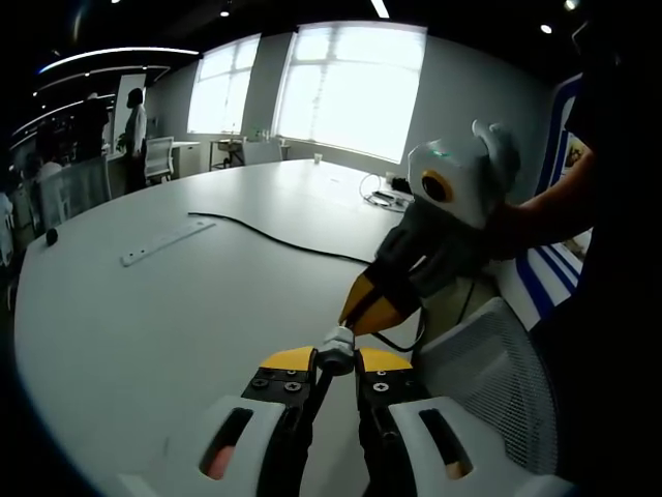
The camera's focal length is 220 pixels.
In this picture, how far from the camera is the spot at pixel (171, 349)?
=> Looks like 22.2 cm.
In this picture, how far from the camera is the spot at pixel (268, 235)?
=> Looks like 54.9 cm.
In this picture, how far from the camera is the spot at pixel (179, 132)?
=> Looks like 345.0 cm.
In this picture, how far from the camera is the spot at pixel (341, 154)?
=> Looks like 239.7 cm.
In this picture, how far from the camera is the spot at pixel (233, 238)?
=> Looks like 50.5 cm.
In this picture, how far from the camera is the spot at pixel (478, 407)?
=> Looks like 16.2 cm.
